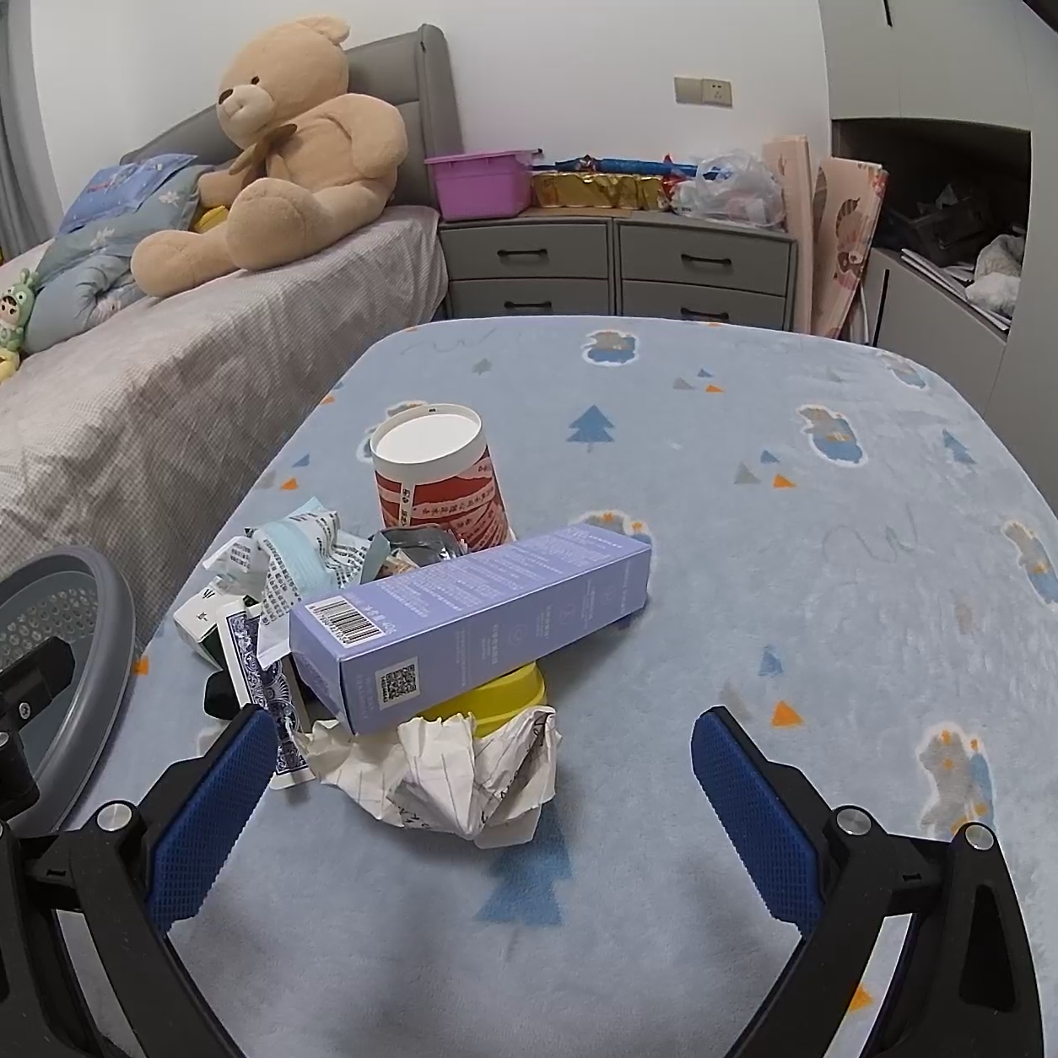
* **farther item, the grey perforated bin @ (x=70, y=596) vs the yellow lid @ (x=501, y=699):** the grey perforated bin
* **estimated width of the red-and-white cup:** 5.4 cm
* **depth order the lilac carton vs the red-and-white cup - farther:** the red-and-white cup
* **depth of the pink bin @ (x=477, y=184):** 104.9 cm
